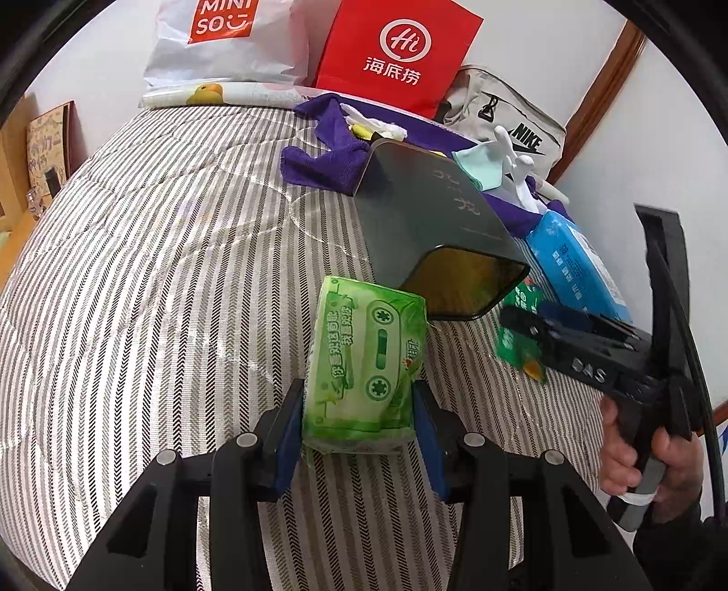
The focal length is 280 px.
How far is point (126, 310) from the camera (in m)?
0.112
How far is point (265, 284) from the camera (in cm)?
15.1
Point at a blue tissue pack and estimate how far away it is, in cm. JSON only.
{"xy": [572, 265], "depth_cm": 23.8}
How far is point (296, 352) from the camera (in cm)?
13.6
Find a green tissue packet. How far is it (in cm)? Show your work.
Location: (365, 358)
Edges: (308, 362), (418, 374)
Size in pixels = sqrt((418 - 308)**2 + (374 - 362)**2) = 111 px
True size ~ 4.5 cm
Distance from the camera = focal length * true size / size in pixels = 280 * 4.5 / 111 = 11.4 cm
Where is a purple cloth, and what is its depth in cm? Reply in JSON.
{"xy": [337, 171], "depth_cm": 19.7}
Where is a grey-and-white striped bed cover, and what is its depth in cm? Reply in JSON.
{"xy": [158, 302], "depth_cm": 12.2}
